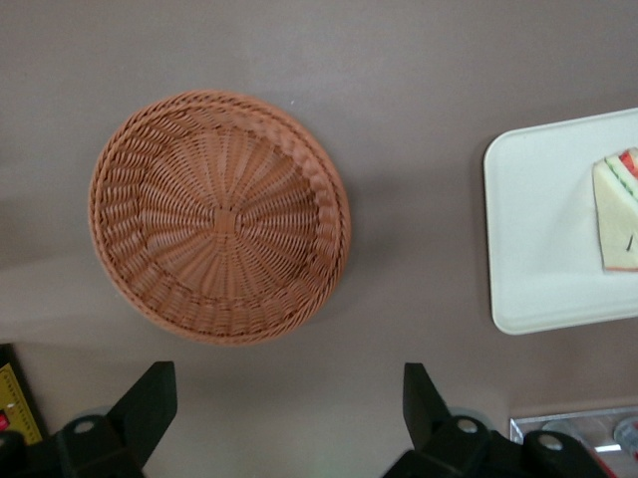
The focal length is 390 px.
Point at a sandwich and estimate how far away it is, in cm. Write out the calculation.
Pixel: (619, 211)
Endpoints: (615, 153), (615, 271)
Apparent size = 271 − 153 = 118 px
Physical size ≈ 15.2 cm
Depth = focal length × physical size / apparent size = 390 × 15.2 / 118 = 50.2 cm
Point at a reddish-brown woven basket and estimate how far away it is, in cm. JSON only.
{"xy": [219, 214], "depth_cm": 46.4}
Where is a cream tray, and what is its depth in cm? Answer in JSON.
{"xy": [533, 229], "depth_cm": 48.1}
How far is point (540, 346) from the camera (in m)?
0.53
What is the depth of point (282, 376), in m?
0.55
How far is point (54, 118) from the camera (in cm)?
44.9
